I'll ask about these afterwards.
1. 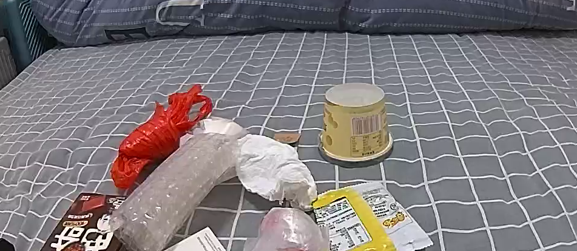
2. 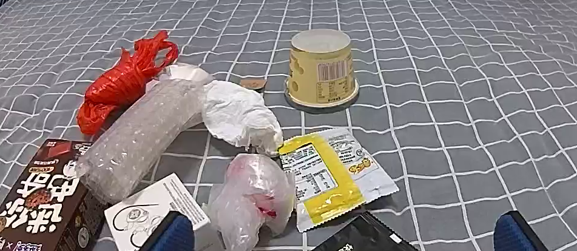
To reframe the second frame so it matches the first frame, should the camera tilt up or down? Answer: up
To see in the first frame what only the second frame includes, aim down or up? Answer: down
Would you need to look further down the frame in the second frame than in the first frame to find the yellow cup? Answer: no
